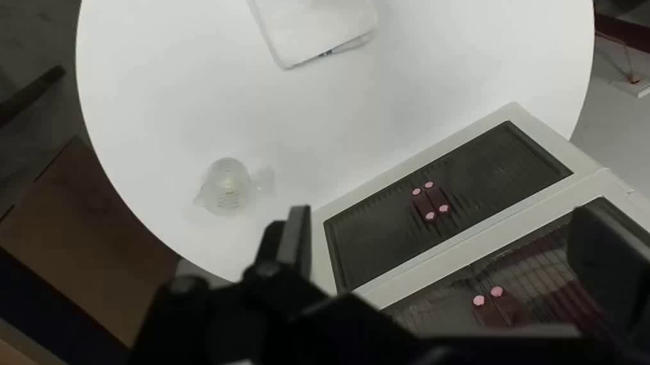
[request] What is the distance between the point at 547,298 and the point at 10,48, measured point to point (cm)? Use a full sentence.
[reply] Measured point to point, the point at 547,298 and the point at 10,48 are 170.0 centimeters apart.
[request] Looking at this photo, is the point at 602,300 farther from the camera than the point at 537,104? (Y/N)
[reply] N
[request] Is the point at 318,243 out past 36 centimeters from the camera? (Y/N)
[reply] Y
[request] Quick one: depth of the point at 31,256 (cm)? Use a full sentence.
[reply] The point at 31,256 appears at a camera distance of 114.3 centimeters.
[request] What distance separates the point at 547,298 from the camera (cm)? Use a full sentence.
[reply] From where the picture was taken, the point at 547,298 is about 54.2 centimeters away.
[request] Which of the two, the point at 10,48 or the point at 286,181, is further from the camera? Use a full sentence.
[reply] Of the point at 10,48 and the point at 286,181, the one with the larger depth is the point at 10,48.
